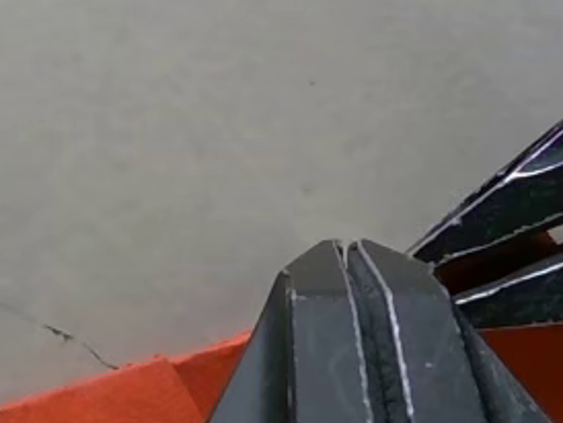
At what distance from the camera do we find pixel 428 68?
0.531 feet

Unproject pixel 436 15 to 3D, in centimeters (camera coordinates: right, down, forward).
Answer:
(3.3, -4.2, 17.3)

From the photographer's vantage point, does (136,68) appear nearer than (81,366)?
No

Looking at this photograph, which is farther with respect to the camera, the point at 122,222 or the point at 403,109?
the point at 403,109

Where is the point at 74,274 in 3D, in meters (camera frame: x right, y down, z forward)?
(-0.028, 0.008, 0.111)

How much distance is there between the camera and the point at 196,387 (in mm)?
104

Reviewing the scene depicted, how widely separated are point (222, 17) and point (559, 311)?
0.257 feet

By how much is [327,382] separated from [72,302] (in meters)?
0.052

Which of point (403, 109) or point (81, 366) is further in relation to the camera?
point (403, 109)

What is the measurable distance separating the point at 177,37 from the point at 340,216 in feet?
0.137

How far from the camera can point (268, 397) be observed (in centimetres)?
6.8

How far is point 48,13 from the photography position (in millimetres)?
129

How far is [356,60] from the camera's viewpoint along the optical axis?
15.5 centimetres

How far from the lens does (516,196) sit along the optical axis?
0.110 meters

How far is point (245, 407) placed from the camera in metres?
0.067

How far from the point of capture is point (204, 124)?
0.436 ft

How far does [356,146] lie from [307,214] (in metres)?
0.020

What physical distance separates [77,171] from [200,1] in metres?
0.044

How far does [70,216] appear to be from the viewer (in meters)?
0.115

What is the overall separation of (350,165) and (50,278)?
55mm

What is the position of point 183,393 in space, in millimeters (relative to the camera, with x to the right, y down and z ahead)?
(-12, 23, 102)
